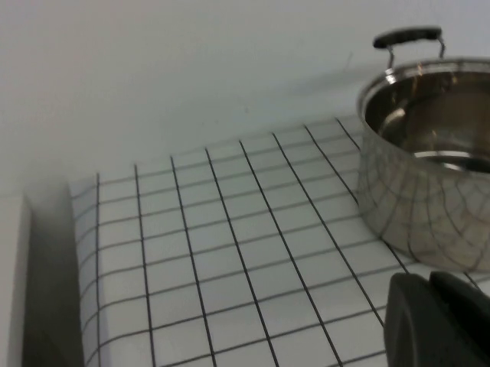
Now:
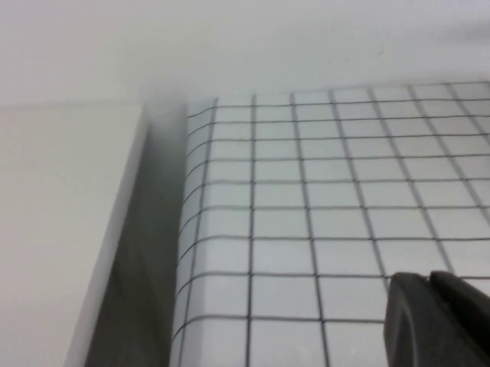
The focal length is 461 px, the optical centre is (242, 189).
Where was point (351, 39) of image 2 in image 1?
[215, 102]
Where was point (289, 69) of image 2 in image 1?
[163, 136]
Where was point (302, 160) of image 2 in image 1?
[190, 232]
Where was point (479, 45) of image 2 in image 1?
[325, 90]
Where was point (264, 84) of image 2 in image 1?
[143, 153]
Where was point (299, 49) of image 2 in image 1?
[169, 117]
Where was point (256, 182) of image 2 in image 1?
[150, 266]
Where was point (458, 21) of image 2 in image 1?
[303, 73]
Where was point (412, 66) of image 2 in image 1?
[272, 116]
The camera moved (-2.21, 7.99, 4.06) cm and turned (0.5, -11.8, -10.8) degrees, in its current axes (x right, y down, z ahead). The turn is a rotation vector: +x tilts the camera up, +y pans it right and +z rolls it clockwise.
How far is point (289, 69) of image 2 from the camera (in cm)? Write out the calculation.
In image 1: (163, 136)
Lens distortion: small
With the camera's turn undone = (163, 136) rotated by (-0.5, 11.8, 10.8) degrees = (269, 136)
Disparity in y = 136 − 69 = 67 px
Pixels from centre = 136 − 189 = -53 px
Depth = (focal length × move down − pixels from centre × move ahead) ÷ disparity = (461 × 7.99 − (-53) × 4.06) ÷ 67 = (3683.39 − (-215.18)) ÷ 67 = 3898.57 ÷ 67 = 58.2 cm
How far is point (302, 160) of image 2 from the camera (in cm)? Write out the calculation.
In image 1: (190, 232)
Lens distortion: small
With the camera's turn undone = (190, 232) rotated by (-0.5, 11.8, 10.8) degrees = (277, 234)
Disparity in y = 234 − 160 = 74 px
Pixels from centre = 234 − 189 = 45 px
Depth = (focal length × move down − pixels from centre × move ahead) ÷ disparity = (461 × 7.99 − 45 × 4.06) ÷ 74 = (3683.39 − 182.7) ÷ 74 = 3500.69 ÷ 74 = 47.3 cm
